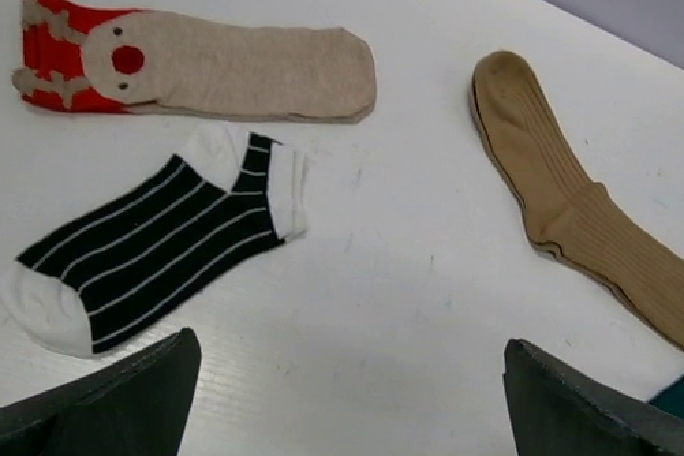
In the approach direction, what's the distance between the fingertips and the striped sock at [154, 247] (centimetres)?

About 15.1 centimetres.

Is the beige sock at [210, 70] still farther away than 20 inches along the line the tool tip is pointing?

No.

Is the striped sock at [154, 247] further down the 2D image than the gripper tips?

No.

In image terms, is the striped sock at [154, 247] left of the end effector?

Yes.

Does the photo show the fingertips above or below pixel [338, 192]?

Below.

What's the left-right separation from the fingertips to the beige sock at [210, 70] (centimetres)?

11.3 centimetres left.

